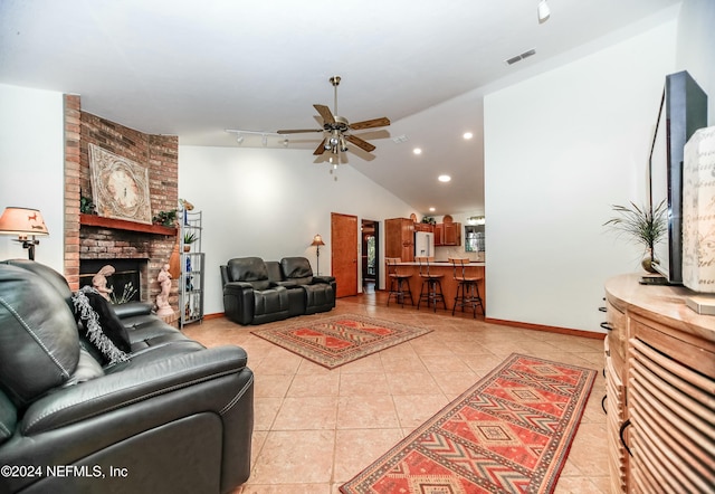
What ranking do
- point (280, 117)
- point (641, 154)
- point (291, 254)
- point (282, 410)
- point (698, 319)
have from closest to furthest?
point (698, 319) < point (282, 410) < point (641, 154) < point (280, 117) < point (291, 254)

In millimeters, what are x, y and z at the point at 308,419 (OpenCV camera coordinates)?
(-318, 1128, 1892)

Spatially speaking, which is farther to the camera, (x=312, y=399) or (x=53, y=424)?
(x=312, y=399)

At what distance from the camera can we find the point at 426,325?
4.25 m

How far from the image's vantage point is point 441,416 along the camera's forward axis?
1.90 m

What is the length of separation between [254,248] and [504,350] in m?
4.49

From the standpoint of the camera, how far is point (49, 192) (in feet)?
9.99

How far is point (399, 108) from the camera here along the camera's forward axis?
4371mm

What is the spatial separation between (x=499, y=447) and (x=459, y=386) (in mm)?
741

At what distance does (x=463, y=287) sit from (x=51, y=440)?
16.4 ft

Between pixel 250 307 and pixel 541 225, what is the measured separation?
427 cm

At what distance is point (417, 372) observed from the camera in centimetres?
260

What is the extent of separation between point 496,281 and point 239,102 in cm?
425

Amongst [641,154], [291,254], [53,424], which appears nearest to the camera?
[53,424]

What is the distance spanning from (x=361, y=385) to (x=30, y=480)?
6.16 ft

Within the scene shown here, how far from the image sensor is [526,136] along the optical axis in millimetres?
3977

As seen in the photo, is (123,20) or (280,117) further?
(280,117)

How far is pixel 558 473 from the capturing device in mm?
1407

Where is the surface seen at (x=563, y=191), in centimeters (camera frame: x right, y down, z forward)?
(264, -71, 370)

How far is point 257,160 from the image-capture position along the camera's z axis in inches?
222

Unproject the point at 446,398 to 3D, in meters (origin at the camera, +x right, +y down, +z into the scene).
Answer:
(0.66, 1.12, 2.14)

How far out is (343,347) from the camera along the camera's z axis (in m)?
3.30

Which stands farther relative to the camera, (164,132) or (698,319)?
(164,132)
